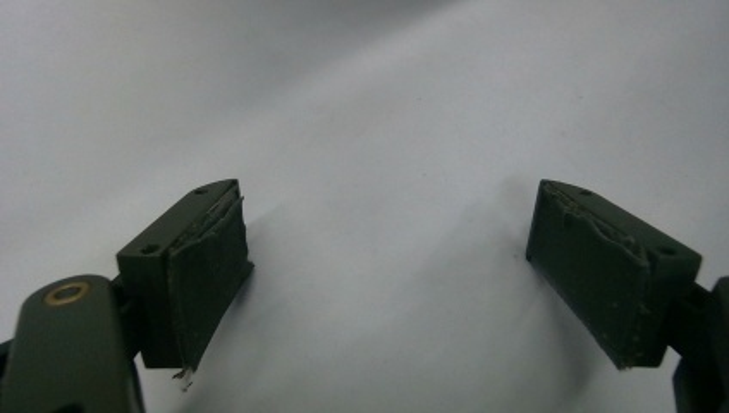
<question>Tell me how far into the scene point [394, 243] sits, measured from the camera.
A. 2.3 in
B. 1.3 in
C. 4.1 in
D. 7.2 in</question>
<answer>C.</answer>
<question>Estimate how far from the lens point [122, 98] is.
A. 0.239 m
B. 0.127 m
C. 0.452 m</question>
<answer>B.</answer>
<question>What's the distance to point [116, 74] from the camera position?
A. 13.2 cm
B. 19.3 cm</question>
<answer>A.</answer>
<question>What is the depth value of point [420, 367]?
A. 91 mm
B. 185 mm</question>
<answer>A.</answer>
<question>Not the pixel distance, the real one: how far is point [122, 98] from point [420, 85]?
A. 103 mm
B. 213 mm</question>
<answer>A.</answer>
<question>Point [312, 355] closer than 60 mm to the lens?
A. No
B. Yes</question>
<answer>A.</answer>
